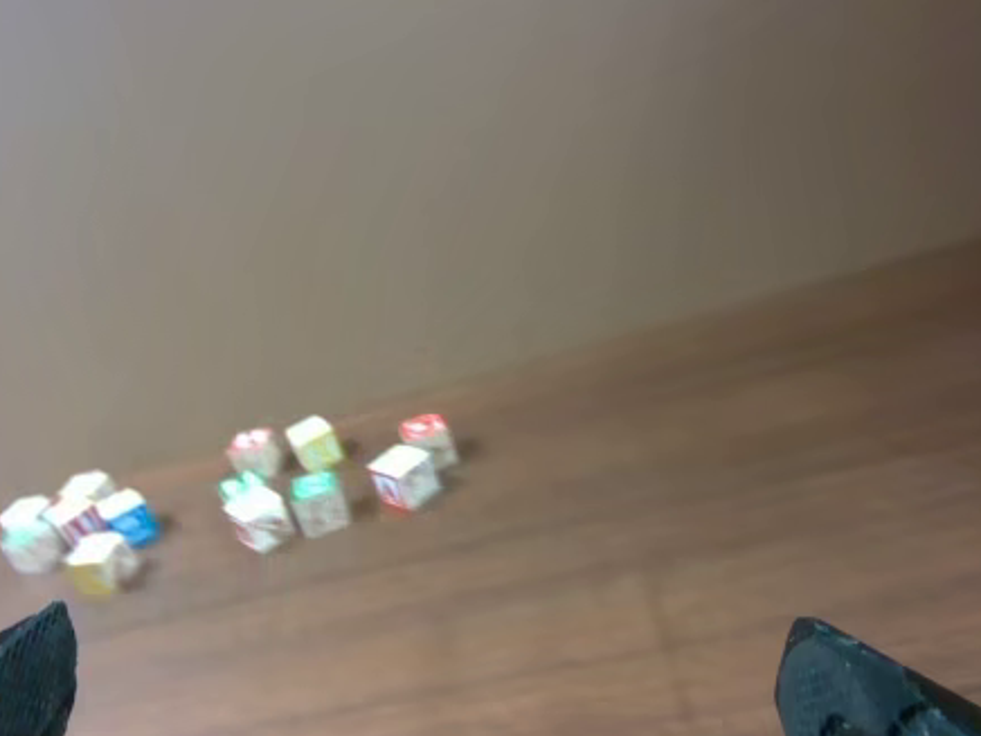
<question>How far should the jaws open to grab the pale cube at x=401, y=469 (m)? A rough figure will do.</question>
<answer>0.04 metres</answer>
